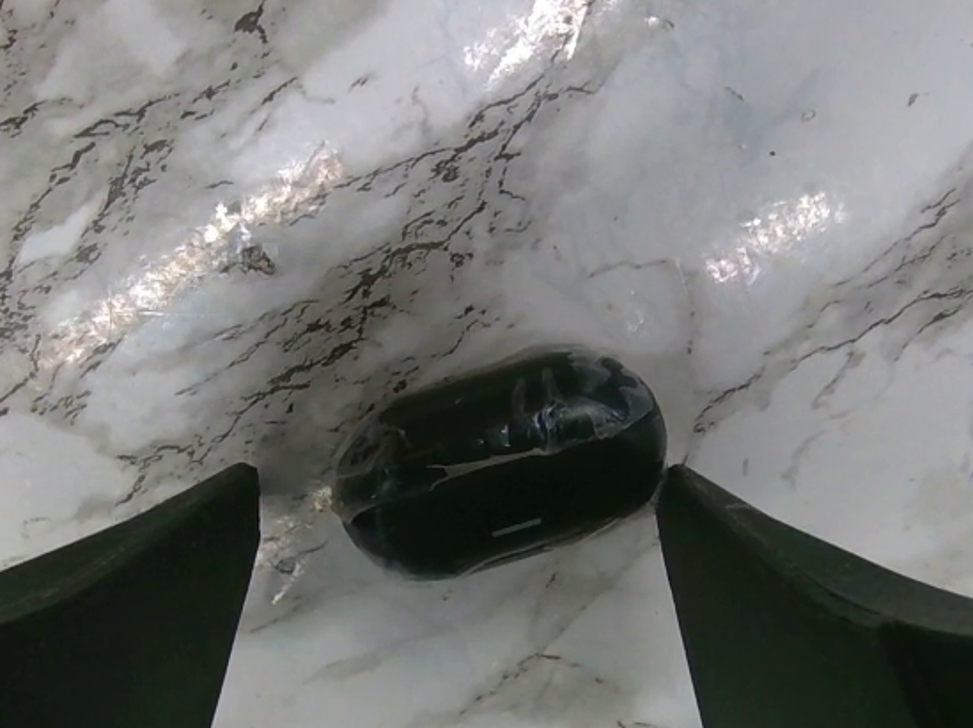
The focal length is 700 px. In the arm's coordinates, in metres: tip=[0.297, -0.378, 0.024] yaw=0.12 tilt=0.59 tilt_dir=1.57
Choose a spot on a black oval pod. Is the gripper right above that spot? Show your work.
Black oval pod: pixel (493, 466)
Where the gripper would land: (459, 478)
Offset right in the picture ≈ 0.006 m
Offset up in the picture ≈ 0.009 m
Picture right, in the arm's axes = (cos(yaw), sin(yaw)) = (cos(0.12), sin(0.12)) = (0.993, 0.120)
Picture up, in the arm's axes = (-sin(yaw), cos(yaw)) = (-0.120, 0.993)
Move = offset right · picture right + offset up · picture up = 0.006 · (0.993, 0.120) + 0.009 · (-0.120, 0.993) = (0.005, 0.010) m
Goal = tip + move = (0.297, -0.378) + (0.005, 0.010) = (0.302, -0.368) m
Length of the move = √(0.005² + 0.010²) = 0.011 m
Lined up (within 0.02 m)? 0.011 < 0.02, so yes
